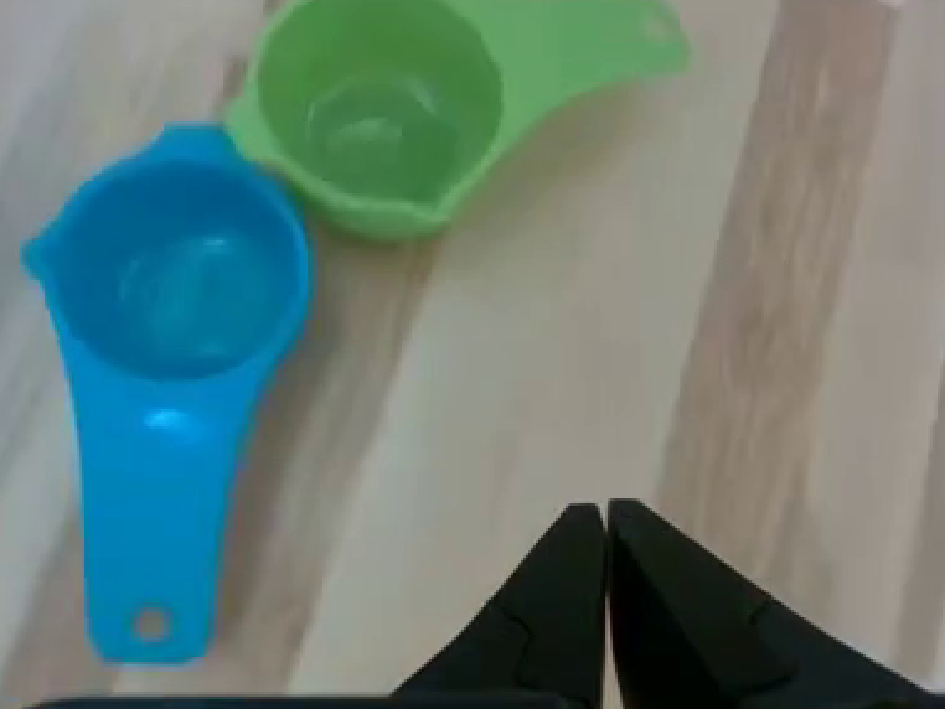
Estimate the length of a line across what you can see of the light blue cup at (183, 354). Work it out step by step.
Physical span ≈ 11.0 cm
Edges: (147, 147), (220, 562)
Span in the image = √((220 - 147)² + (562 - 147)²) = 421 px
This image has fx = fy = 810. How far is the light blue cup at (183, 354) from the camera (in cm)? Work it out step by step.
Depth = focal length · physical span / span in the image = 810 · 11.0 / 421 = 21.2 cm
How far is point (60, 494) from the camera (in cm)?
22.4
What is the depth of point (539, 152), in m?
0.27
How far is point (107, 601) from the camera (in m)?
0.20
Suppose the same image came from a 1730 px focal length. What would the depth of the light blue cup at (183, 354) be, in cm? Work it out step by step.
Depth = focal length · physical span / span in the image = 1730 · 11.0 / 421 = 45.2 cm
